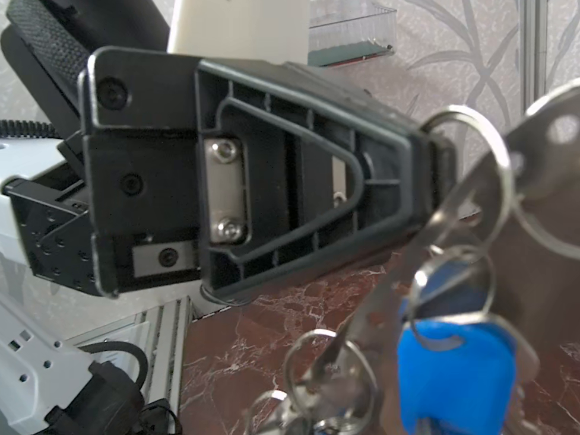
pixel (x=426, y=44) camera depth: 65.9 cm
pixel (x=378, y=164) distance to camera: 7.4 cm
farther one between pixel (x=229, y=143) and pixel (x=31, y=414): pixel (x=31, y=414)
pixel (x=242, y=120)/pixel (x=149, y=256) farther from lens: pixel (x=149, y=256)
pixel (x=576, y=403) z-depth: 38.6 cm
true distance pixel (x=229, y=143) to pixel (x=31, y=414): 37.5 cm
